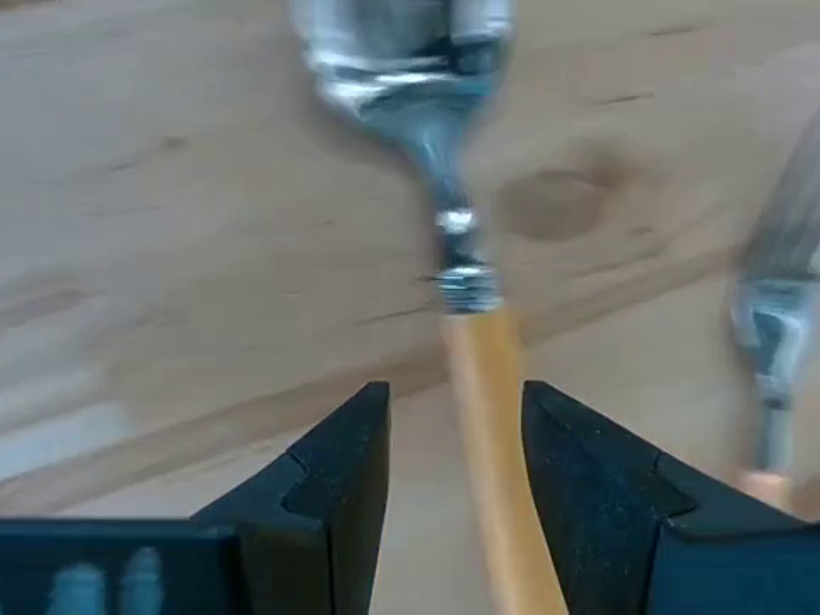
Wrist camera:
To correct an aim that landed on the spoon seen at (443, 204) when the fork seen at (793, 292) was the target, which way in the image should it move, left or right?
a. right
b. left
=> a
Would a hand coming straight in from the left edge of the frame pass the spoon seen at (443, 204)'s horizontal position before reaching the fork seen at (793, 292)'s?
a. yes
b. no
=> a
